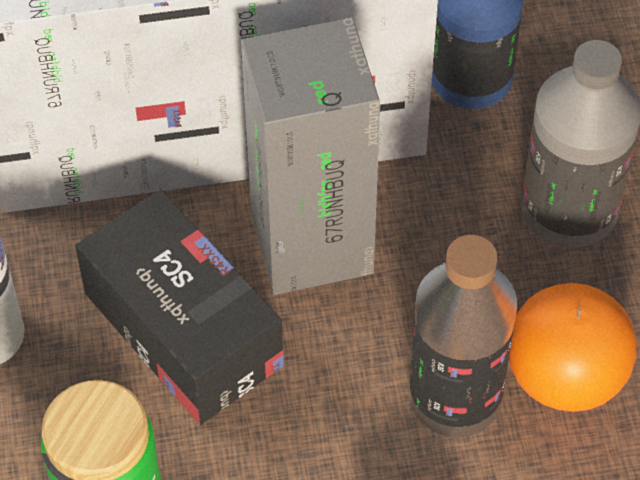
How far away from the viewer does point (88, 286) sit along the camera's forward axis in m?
1.338

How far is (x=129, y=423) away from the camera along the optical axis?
1.161 m

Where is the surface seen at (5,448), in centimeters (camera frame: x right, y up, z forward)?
(-20.7, -13.7, 129.6)

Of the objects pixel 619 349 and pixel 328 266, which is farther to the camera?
pixel 328 266

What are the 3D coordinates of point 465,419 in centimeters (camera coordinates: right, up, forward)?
(9.4, -11.6, 127.8)

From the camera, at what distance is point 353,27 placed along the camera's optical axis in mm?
1225

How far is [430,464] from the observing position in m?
1.289

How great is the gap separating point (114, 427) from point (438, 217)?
33.4cm

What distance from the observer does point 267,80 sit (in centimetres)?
120.3

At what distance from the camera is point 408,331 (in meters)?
1.342

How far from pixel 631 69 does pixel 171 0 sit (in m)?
0.398

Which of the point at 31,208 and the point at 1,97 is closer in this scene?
the point at 1,97

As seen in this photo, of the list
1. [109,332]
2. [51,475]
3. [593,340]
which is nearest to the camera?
[51,475]

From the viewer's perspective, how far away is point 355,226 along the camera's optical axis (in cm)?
130.8

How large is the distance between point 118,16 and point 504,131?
333mm

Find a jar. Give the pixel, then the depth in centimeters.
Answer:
[98, 435], 115.7 centimeters

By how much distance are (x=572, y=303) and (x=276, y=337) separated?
19.3 cm

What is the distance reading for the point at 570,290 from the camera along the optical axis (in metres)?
1.275
